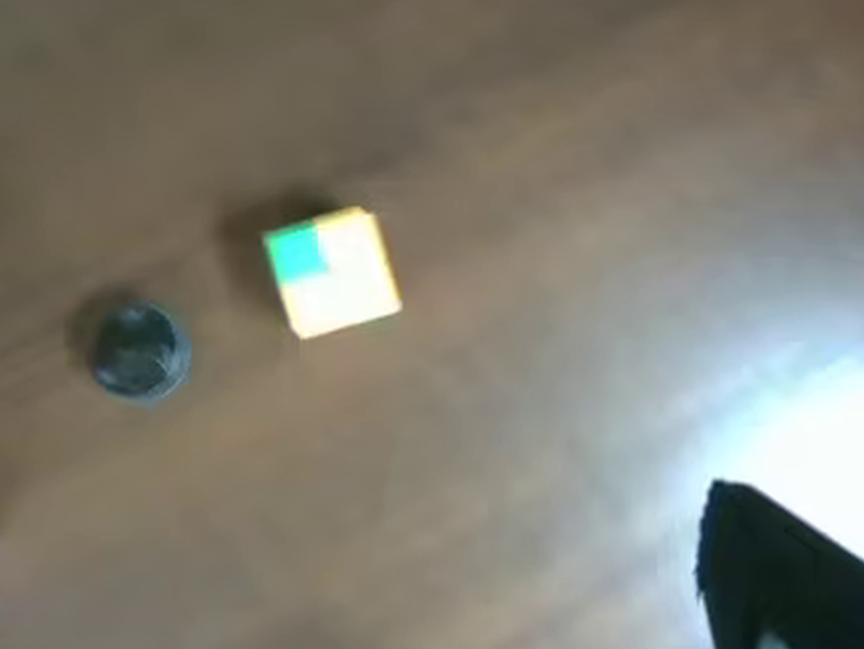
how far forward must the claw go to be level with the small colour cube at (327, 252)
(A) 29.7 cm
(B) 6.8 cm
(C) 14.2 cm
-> (A)
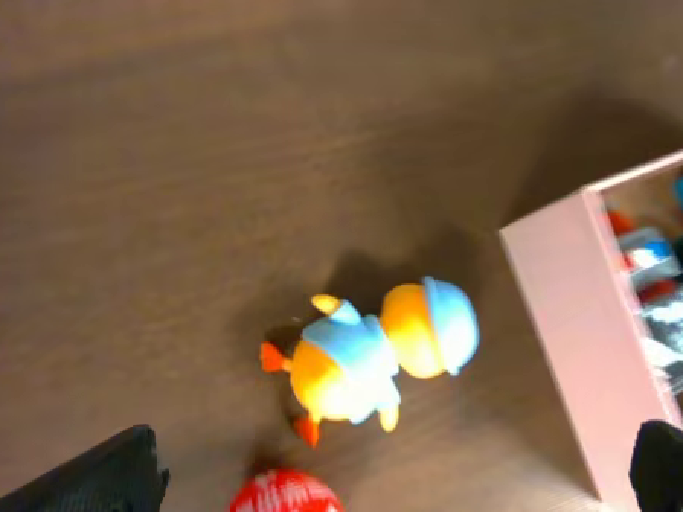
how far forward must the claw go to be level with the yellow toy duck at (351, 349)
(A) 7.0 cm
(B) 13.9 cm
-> (B)
